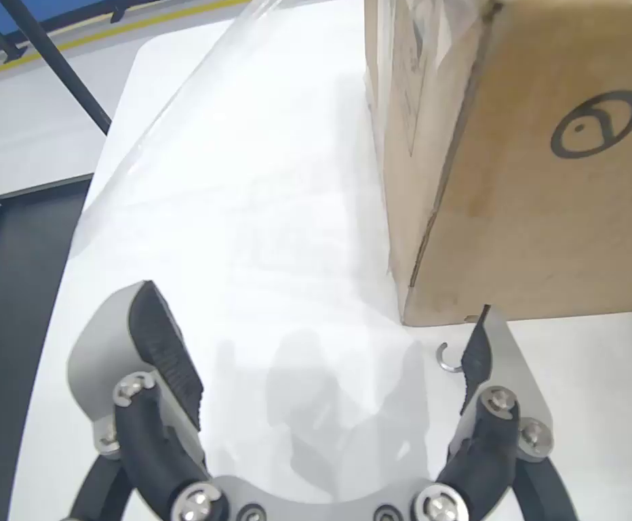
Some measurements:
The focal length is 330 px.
(1) How much farther away does point (569, 404) sit than point (478, 87)?
A. 9.1cm
B. 4.8cm
Solution: A. 9.1cm
(2) Guess how far point (380, 515) is from the lens.
A. 5.3cm
B. 8.0cm
C. 3.5cm
Solution: A. 5.3cm
(3) Which object has the greater depth, point (39, 158) or point (344, 275)?
A. point (39, 158)
B. point (344, 275)
Solution: A. point (39, 158)
(4) Tell me: point (196, 320) or point (232, 161), which is nearer the camera?
A. point (232, 161)
B. point (196, 320)
Solution: B. point (196, 320)
